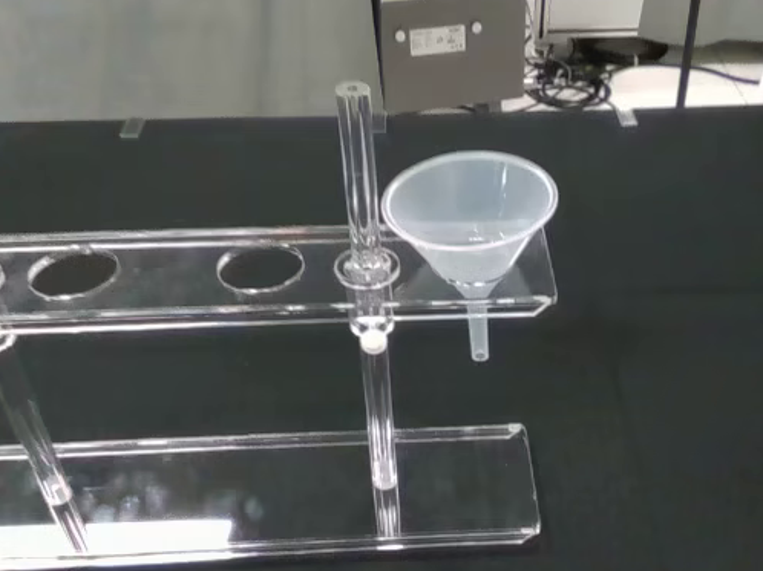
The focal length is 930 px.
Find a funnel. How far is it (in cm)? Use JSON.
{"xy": [468, 210], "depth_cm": 51.2}
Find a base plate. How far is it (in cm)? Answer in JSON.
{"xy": [161, 501], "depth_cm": 61.0}
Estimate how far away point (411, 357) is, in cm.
72.0
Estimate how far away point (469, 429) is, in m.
0.66
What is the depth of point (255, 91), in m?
1.86
